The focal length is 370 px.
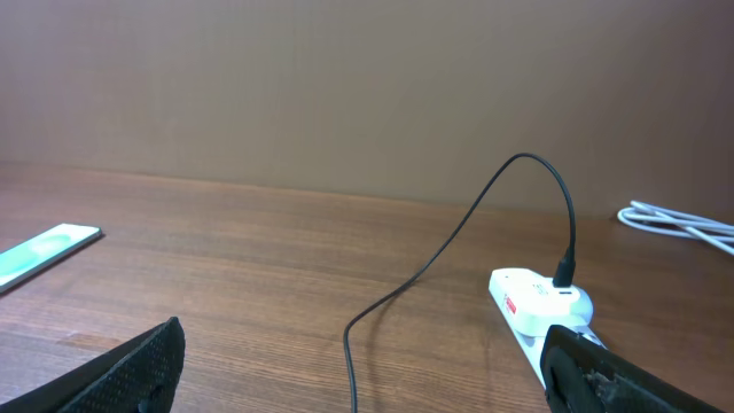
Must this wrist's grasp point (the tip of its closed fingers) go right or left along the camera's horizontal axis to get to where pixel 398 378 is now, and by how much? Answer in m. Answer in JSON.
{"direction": "right", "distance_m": 0.029}

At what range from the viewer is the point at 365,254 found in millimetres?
477

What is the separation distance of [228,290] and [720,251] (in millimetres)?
647

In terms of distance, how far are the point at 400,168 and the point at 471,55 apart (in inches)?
7.78

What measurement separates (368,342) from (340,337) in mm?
27

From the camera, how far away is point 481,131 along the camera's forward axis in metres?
0.568

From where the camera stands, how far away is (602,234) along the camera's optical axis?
54.1 centimetres

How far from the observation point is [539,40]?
0.503 m

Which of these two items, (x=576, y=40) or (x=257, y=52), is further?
(x=257, y=52)

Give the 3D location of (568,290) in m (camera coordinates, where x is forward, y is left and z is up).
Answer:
(0.323, -0.179, -0.074)

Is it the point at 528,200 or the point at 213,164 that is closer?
the point at 528,200

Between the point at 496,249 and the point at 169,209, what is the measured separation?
0.488m

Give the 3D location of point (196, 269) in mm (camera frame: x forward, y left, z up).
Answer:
(437, 197, -75)

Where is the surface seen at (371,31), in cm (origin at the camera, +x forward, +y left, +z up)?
(53.3, -1.1, 25.0)

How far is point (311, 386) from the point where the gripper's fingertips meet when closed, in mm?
234

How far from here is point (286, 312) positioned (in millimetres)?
374

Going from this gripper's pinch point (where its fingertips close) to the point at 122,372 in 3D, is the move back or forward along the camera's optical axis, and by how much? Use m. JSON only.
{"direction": "back", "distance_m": 0.024}

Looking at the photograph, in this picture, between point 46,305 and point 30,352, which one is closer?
point 30,352

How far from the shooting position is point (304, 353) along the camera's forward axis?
12.90 inches

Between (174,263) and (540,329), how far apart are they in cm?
40.0

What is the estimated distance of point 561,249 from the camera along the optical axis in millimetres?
501

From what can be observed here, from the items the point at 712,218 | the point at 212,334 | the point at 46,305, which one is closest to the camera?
the point at 212,334

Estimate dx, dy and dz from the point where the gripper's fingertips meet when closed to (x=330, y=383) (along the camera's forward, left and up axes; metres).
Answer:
(0.206, 0.026, -0.110)

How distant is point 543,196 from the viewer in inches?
23.41

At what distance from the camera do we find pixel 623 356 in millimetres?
335

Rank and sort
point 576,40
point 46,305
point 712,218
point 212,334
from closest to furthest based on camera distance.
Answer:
point 212,334, point 46,305, point 576,40, point 712,218

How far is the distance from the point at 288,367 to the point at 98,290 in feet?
0.787
